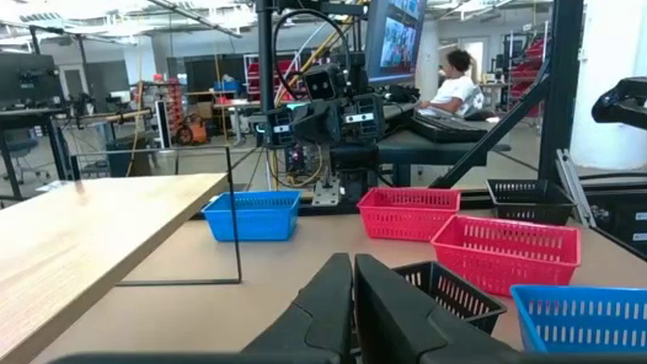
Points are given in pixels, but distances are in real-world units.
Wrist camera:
The vector from pixel (348, 176) to pixel (506, 22) has a length of 3.47 m.
In camera coordinates, pixel (506, 22) has a depth of 3.53 m.
The segment joining pixel (96, 28) and pixel (97, 76) has a length of 0.43 m.
Comparing pixel (96, 28) with pixel (348, 176), the nearer to the camera is pixel (348, 176).
Pixel (97, 341) appears at a camera distance of 0.35 m.
